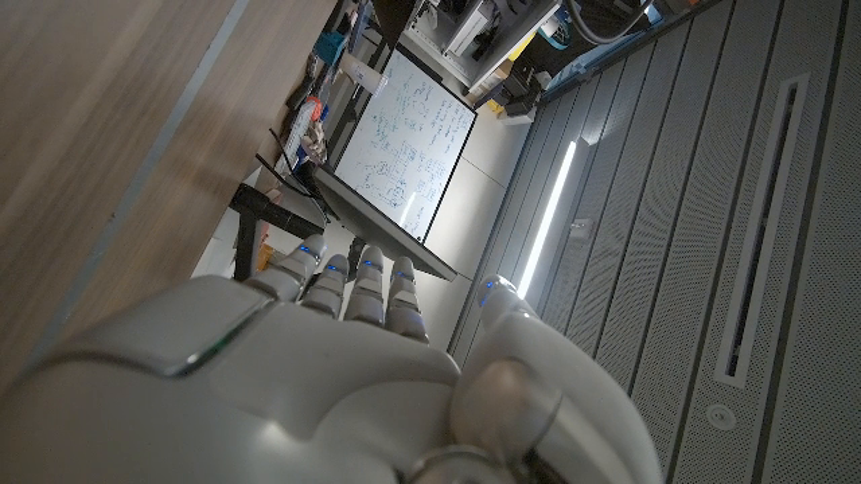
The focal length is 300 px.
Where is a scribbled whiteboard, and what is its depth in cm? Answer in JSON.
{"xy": [398, 159], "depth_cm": 219.6}
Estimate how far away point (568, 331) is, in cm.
173.0
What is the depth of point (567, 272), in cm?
191.5
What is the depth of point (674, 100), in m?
1.742
